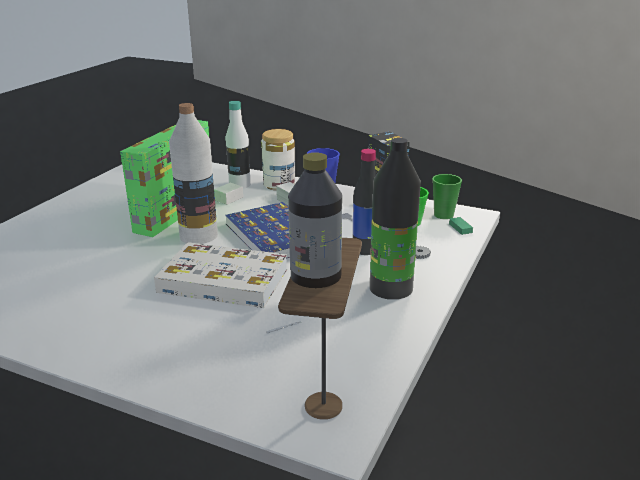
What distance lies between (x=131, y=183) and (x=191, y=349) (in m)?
0.506

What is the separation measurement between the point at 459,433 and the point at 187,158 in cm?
128.1

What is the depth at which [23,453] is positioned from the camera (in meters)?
2.030

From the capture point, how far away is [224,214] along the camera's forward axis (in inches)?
64.67

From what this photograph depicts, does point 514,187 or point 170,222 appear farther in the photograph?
point 514,187

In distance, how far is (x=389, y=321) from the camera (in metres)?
1.222

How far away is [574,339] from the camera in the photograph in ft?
8.356

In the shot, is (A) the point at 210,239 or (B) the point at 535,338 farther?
(B) the point at 535,338

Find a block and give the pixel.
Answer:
[228, 193]

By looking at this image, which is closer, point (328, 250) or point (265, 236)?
point (328, 250)

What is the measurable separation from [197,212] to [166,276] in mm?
213

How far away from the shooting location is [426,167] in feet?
13.767

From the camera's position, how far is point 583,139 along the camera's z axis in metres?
3.591

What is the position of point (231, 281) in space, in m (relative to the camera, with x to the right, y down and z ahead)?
(-0.173, 0.081, 1.283)

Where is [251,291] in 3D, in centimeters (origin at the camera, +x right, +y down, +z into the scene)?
(-13.0, 9.8, 125.3)

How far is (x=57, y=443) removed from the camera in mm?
2067

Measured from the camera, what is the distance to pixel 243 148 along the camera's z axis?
68.56 inches

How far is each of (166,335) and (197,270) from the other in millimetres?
179
